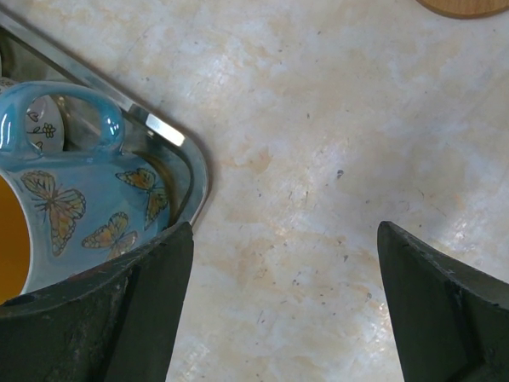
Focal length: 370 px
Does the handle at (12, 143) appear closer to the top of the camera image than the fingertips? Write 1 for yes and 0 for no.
1.
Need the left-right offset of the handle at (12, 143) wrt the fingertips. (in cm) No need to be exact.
I need to move sideways to line up with the handle at (12, 143), and the move is 14 centimetres left.
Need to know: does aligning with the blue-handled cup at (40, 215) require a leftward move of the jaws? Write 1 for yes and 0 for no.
1
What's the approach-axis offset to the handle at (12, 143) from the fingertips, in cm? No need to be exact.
Counting only the direction the gripper points, the handle at (12, 143) is ahead of the jaw tips by 6 centimetres.
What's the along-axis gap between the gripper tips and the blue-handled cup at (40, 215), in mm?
The remaining forward travel before the fingers are even with the blue-handled cup at (40, 215) is 22 millimetres.
